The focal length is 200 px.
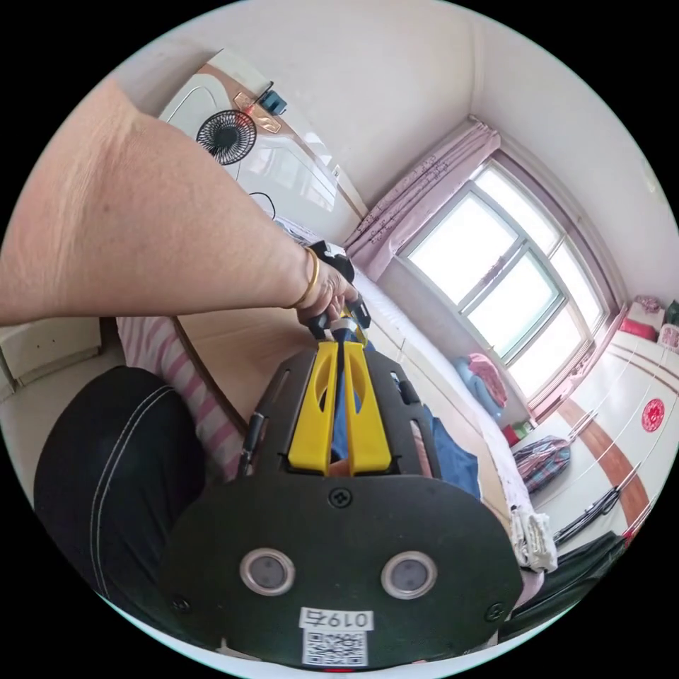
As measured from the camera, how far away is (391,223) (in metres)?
2.574

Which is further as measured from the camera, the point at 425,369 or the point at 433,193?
the point at 433,193

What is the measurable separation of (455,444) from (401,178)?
345.7 cm

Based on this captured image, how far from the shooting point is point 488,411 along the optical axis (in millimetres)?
2136

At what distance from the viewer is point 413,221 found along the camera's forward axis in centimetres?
248.5

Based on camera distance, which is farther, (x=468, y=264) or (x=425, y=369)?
(x=468, y=264)

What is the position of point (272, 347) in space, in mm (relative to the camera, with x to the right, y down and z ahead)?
(-134, 6, 390)

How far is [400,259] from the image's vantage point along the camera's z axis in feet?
9.393

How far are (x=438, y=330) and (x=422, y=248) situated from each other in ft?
4.591

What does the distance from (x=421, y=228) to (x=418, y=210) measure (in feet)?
1.524

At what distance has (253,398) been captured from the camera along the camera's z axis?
0.284 m

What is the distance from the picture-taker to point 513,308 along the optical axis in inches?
103.66

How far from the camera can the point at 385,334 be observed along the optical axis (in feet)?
3.567

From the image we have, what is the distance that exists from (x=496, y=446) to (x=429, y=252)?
2939mm

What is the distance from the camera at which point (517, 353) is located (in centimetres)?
269.4

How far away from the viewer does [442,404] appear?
0.908 meters

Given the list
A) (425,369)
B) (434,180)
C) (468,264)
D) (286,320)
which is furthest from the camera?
(468,264)

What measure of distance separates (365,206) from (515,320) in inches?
124.20

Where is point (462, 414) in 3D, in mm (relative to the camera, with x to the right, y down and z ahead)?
(767, 437, 1057)

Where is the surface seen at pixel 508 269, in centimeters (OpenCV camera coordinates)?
(287.7, -127.2, 249.9)

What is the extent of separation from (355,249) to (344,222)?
0.475 meters

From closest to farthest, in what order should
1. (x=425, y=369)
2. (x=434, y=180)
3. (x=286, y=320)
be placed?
(x=286, y=320), (x=425, y=369), (x=434, y=180)

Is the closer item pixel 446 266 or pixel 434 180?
pixel 434 180
